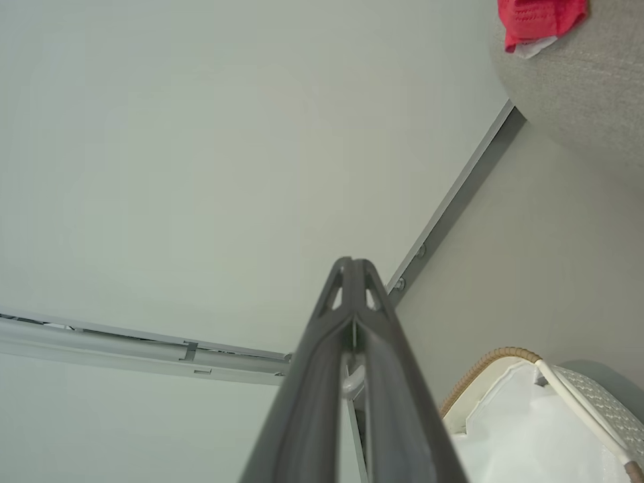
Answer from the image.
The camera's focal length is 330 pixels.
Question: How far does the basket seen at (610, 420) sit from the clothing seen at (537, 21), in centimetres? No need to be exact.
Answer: 35

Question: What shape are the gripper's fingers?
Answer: Long and tapered

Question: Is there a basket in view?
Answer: Yes, there is a basket in view.

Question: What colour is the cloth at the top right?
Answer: The cloth is mostly red.

